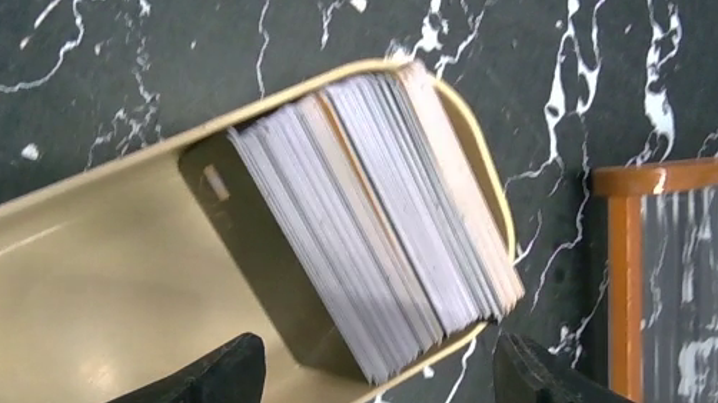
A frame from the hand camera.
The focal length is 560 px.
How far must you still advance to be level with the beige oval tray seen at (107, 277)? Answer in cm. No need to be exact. Roughly 4cm.
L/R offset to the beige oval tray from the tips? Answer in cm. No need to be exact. Probably 9cm to the left.
